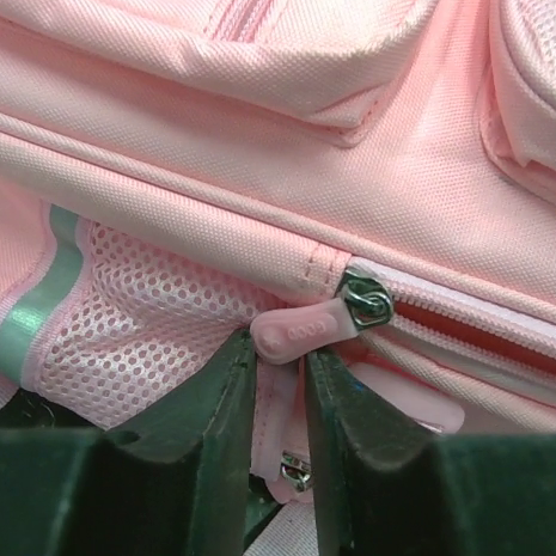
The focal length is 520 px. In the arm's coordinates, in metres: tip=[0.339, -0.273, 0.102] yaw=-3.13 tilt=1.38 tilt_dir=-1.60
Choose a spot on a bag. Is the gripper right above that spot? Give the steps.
Bag: at (118, 171)
Spot straight below the gripper: (279, 342)
Error right in the picture ~ -0.047 m
Error up in the picture ~ 0.026 m
Picture right, in the arm's axes = (cos(yaw), sin(yaw)) = (cos(-3.13), sin(-3.13)) = (-1.000, -0.012)
Picture up, in the arm's axes = (-sin(yaw), cos(yaw)) = (0.012, -1.000)
Move = error right * picture right + error up * picture up = -0.047 * (-1.000, -0.012) + 0.026 * (0.012, -1.000) = (0.047, -0.025) m
Target = tip + move = (0.339, -0.273) + (0.047, -0.025) = (0.386, -0.298) m
Length of the move = sqrt(0.047**2 + (-0.025)**2) = 0.053 m
Lined up (within 0.02 m)? 0.053 >= 0.02, so no
